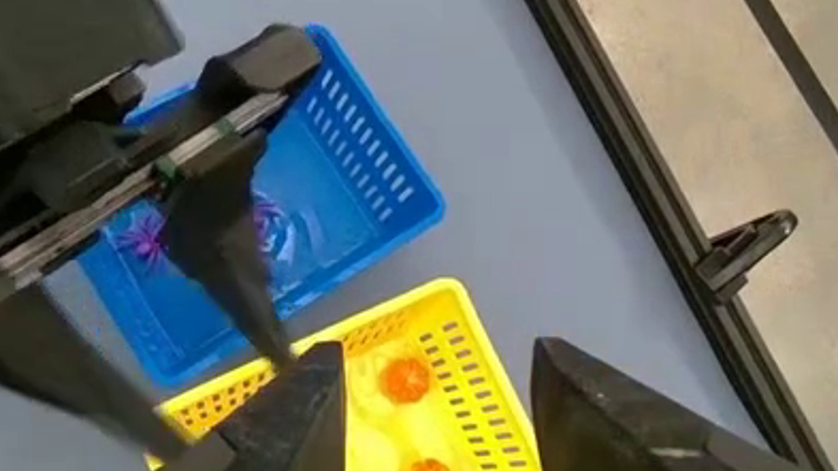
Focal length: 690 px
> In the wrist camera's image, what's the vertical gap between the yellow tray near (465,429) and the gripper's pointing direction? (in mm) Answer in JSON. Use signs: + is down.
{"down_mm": 143}
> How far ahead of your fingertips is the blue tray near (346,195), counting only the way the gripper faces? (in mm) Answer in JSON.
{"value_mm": 265}
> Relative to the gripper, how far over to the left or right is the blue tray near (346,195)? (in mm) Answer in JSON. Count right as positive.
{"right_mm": -22}
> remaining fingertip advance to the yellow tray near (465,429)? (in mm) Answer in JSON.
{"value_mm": 200}
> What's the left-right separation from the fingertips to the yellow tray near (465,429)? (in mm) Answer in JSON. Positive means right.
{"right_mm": 39}
